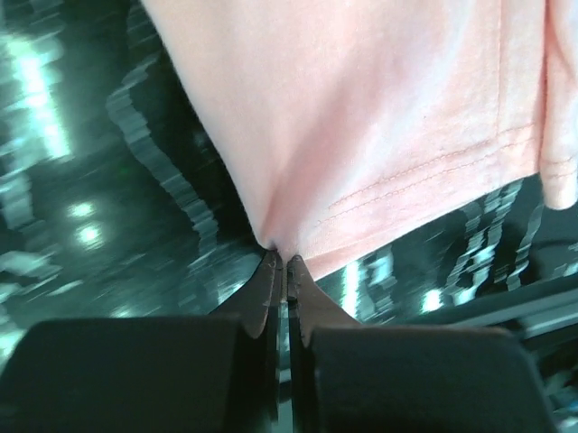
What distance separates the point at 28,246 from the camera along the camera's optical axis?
0.400ft

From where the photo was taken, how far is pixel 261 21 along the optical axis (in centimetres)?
10.7

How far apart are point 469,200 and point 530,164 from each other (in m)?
0.03

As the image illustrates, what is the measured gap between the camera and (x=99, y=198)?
0.398 ft

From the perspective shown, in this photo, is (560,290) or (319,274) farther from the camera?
(560,290)

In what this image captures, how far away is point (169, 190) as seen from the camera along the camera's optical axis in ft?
0.42

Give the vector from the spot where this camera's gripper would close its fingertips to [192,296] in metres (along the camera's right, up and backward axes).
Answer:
(-0.040, -0.014, -0.003)

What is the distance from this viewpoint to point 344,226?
14.8cm

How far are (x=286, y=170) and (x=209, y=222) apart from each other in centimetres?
3.7

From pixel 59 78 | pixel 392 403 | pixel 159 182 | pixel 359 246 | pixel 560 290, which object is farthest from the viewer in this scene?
pixel 560 290

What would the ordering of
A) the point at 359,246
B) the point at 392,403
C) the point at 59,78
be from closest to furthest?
the point at 392,403 < the point at 59,78 < the point at 359,246

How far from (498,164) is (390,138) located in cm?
5.9

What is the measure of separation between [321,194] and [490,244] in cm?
11.6

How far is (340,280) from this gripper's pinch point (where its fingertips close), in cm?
3.7

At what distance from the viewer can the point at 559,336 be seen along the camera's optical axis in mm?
258

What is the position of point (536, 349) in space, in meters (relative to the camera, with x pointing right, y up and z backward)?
(0.181, -0.095, -0.255)

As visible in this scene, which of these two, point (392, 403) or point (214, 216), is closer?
point (392, 403)

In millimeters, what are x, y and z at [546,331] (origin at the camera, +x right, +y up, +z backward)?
(186, -81, -253)

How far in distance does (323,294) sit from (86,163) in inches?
3.45

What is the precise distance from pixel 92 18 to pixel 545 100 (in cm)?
17.0

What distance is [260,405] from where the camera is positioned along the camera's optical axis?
0.06 m

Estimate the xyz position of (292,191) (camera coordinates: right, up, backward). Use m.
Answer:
(0.001, 0.011, -0.135)

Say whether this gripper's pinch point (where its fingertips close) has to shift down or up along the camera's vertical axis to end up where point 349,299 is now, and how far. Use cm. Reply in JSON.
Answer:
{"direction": "down", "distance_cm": 2.1}

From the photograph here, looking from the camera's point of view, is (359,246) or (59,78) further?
(359,246)

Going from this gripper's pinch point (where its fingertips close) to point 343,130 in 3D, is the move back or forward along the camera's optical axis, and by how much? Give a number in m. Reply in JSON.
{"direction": "back", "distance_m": 0.020}

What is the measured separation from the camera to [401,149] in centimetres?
13.9

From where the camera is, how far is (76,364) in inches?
1.26
